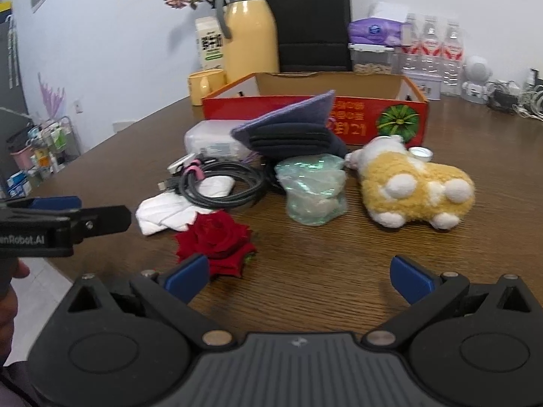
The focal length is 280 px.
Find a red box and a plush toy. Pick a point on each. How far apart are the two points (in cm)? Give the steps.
Red box: at (357, 121), depth ~ 36.1 cm
Plush toy: at (415, 185), depth ~ 20.3 cm
Difference across the image ~ 9.0 cm
Depth difference = 36.1 - 20.3 = 15.8 cm
Distance = sqrt(difference across the image**2 + depth difference**2) = sqrt(9.0**2 + 15.8**2) = 18.2 cm
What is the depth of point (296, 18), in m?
0.642
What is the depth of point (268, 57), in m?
0.618
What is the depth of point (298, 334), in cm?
5.7
